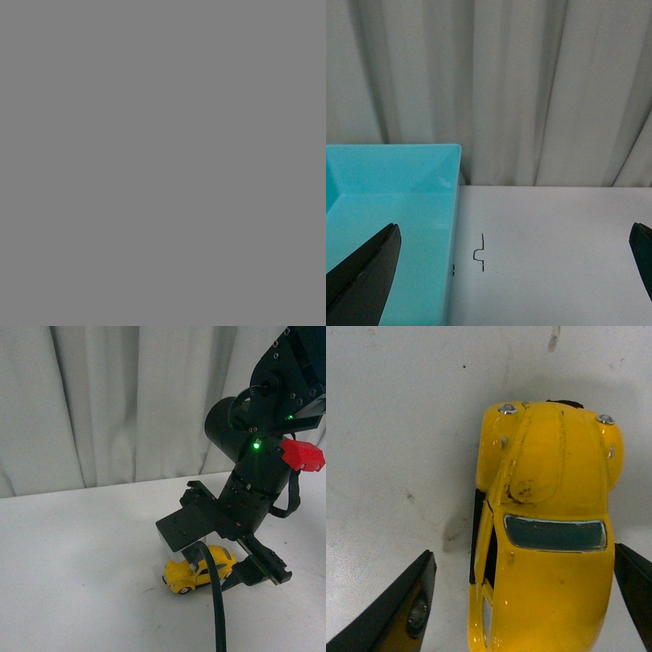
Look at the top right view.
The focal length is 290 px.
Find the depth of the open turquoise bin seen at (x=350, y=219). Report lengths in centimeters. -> 47.0 cm from the camera.
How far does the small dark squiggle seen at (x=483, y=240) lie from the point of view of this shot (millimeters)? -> Around 443 mm.
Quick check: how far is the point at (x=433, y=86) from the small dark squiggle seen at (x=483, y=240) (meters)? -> roughly 0.253 m
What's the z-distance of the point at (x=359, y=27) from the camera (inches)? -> Approximately 15.8 in.
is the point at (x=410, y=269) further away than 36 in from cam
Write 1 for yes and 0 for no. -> 0
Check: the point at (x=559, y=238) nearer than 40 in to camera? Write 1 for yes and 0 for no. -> 1
